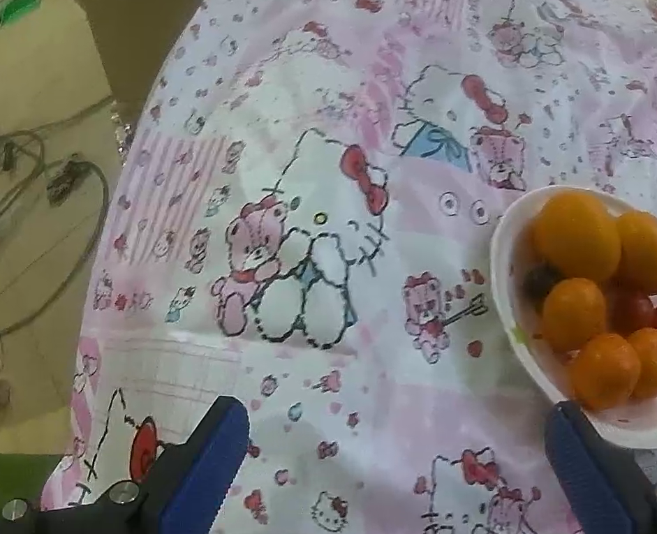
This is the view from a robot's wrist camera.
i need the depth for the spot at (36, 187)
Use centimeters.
Approximately 93.7 cm
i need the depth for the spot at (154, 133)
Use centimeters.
Approximately 29.7 cm
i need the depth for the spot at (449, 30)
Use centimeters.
Approximately 39.3 cm
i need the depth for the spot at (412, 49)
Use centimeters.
Approximately 36.3 cm
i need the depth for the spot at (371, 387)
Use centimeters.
Approximately 20.4 cm
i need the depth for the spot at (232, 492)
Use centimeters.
Approximately 17.3 cm
